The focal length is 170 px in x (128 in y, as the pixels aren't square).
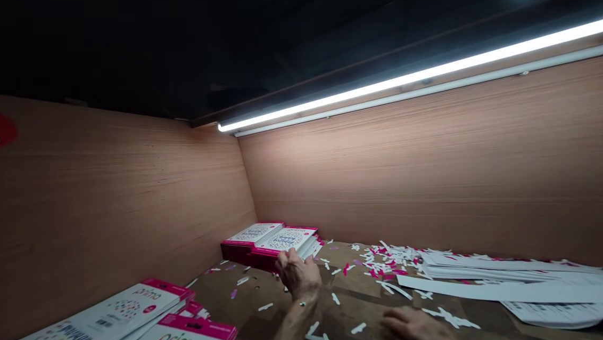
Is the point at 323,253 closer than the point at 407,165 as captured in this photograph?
No

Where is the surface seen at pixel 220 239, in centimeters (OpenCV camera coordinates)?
(-28.7, 32.4, 57.4)

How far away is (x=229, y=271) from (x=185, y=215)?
0.26m

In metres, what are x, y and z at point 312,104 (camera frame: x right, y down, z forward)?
(0.025, -0.196, 0.386)

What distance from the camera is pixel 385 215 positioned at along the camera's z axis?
487 mm

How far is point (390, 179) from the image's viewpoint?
1.484 ft

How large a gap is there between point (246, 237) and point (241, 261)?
9.0cm

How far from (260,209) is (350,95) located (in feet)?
2.10

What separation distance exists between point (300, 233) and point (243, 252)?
196mm

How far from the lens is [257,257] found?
1.592 feet

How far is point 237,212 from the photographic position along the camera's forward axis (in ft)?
2.11

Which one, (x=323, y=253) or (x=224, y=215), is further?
(x=224, y=215)

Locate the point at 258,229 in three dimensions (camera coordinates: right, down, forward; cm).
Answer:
(-16.3, 29.9, 62.3)

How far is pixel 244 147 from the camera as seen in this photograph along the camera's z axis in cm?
68.9

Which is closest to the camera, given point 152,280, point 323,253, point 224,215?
point 152,280

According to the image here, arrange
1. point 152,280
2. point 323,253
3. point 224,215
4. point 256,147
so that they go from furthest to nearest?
point 256,147, point 224,215, point 323,253, point 152,280

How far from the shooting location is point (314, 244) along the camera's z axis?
578mm

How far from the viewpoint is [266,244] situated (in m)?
0.53

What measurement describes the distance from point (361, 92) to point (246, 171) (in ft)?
1.84

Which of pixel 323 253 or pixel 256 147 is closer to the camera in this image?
pixel 323 253

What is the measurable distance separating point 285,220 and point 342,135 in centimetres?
47.8

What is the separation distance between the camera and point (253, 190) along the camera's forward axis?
709 mm

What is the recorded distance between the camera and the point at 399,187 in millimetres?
444
